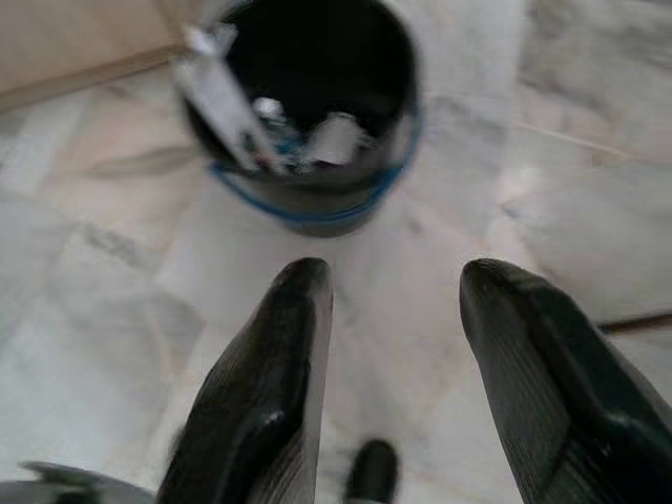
camera to the spot at (237, 40) distance pls
[mm] Leave out the unit. Answer: 546
Which object, the spot at (406, 44) or the spot at (433, 180), has more distance to the camera? Answer: spot at (433, 180)
Need the farther of the spot at (39, 170) and the spot at (412, 320) from the camera. Answer: spot at (39, 170)
Is the spot at (449, 403) out past 800 millimeters from the camera? (yes/no) Answer: No.
How far into the scene is the spot at (45, 269), counting from the camera? [mm] Leave out the unit. Answer: 786
how far away is the spot at (433, 180) from the spot at (412, 320)
[mm] Leave out the unit. Answer: 247
